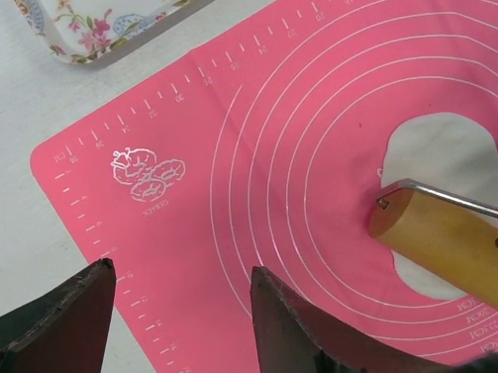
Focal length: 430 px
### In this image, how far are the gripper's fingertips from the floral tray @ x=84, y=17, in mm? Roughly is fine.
Looks like 189 mm.

